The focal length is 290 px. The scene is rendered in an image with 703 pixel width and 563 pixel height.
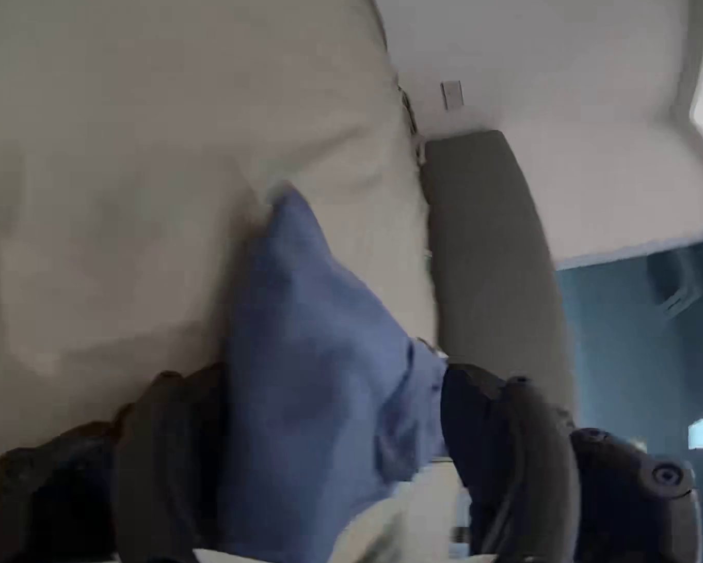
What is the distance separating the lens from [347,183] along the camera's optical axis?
0.829 feet

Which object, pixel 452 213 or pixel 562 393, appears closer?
pixel 562 393

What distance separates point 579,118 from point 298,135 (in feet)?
6.02

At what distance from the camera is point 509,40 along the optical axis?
2.902 feet

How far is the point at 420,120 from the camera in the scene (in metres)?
1.37

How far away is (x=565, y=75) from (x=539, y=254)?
3.219 ft

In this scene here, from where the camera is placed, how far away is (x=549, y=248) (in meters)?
1.09

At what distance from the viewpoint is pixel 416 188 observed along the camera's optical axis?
96.0 centimetres

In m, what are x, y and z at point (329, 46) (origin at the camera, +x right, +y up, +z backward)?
(-0.022, 0.235, -0.230)

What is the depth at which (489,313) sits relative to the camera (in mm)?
964

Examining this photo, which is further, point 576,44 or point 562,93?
point 562,93

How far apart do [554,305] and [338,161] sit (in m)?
1.00

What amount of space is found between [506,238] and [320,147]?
1072 mm

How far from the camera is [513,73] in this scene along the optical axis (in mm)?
1031

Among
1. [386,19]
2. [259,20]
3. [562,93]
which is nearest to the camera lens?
[259,20]

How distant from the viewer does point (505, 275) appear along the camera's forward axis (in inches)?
39.28

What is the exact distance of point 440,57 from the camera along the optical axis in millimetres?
1033

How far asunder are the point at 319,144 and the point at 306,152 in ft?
0.09

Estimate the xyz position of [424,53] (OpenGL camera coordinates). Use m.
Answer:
(0.341, 1.020, -1.030)

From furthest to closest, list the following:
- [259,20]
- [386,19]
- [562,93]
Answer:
[562,93]
[386,19]
[259,20]

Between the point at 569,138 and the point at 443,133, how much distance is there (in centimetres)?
80.1

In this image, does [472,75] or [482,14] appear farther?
[472,75]

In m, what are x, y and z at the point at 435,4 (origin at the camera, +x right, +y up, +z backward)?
(0.361, 1.124, -0.804)
